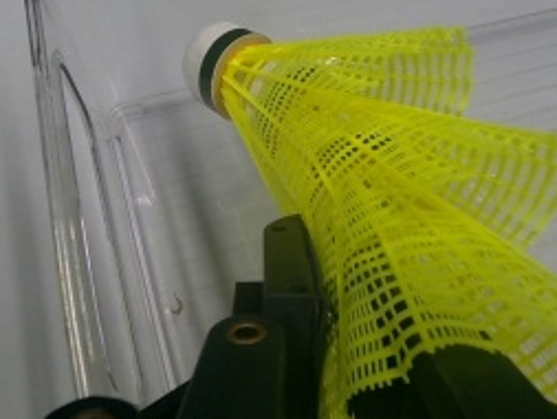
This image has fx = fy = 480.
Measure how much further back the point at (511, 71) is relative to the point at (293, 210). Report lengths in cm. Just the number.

10.3

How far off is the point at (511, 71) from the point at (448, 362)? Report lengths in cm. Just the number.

18.2

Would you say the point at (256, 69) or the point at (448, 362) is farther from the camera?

point at (256, 69)

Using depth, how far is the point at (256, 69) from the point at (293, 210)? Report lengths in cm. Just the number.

3.6

